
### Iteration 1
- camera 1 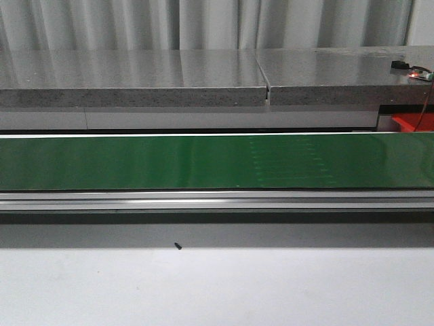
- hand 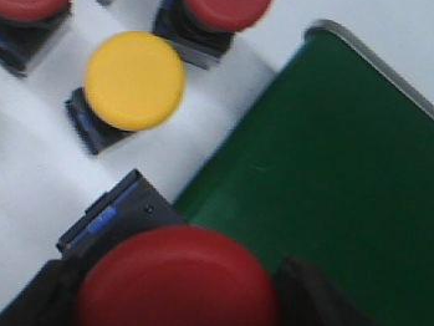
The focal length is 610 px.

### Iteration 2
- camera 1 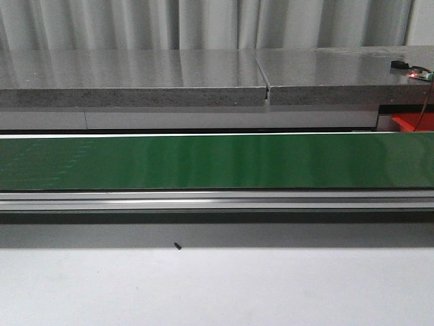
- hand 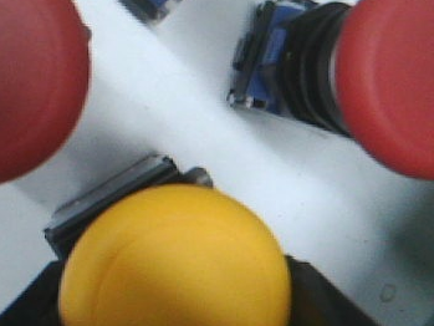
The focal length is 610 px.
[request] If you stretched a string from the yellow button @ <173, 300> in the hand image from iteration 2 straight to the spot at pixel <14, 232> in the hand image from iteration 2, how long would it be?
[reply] about 8.1 centimetres
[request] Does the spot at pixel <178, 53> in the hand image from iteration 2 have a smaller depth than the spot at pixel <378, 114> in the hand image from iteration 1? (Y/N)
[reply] Y
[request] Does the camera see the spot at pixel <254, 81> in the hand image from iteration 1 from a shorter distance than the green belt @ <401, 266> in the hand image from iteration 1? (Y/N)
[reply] N
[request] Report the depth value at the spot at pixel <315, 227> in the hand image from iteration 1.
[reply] about 24.4 centimetres
